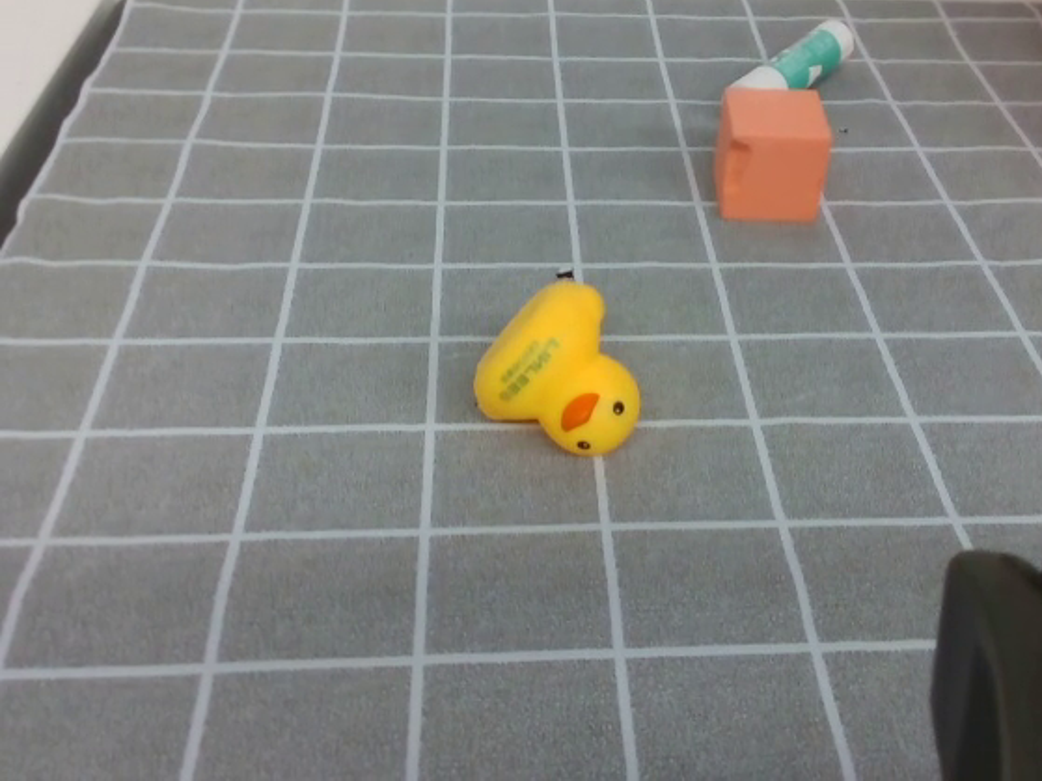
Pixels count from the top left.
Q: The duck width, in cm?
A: 4.6 cm
